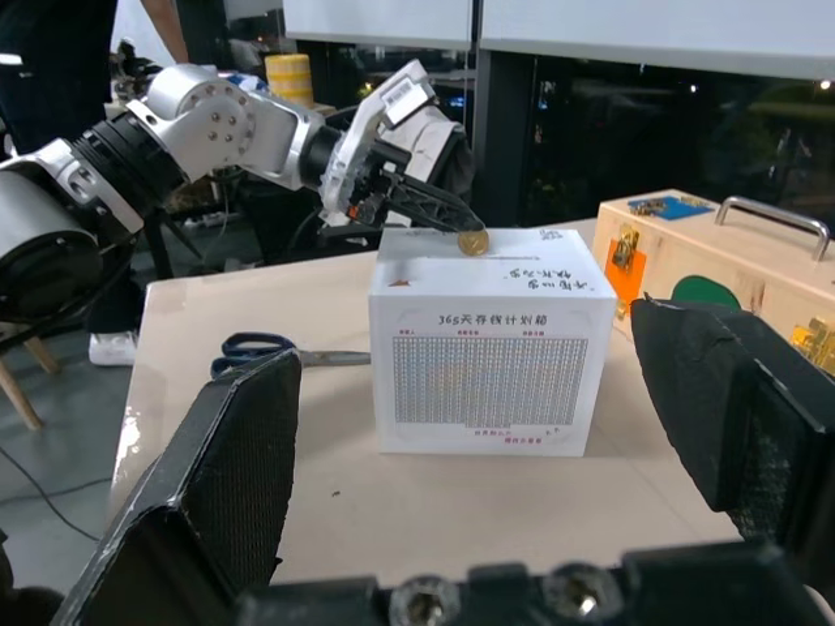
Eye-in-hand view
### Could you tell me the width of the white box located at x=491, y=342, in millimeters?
It measures about 160mm.

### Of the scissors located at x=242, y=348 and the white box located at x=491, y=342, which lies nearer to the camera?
The white box.

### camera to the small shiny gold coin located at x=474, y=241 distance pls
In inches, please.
Close to 15.4in.

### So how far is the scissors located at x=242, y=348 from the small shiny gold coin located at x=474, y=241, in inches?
My estimate is 10.2in.

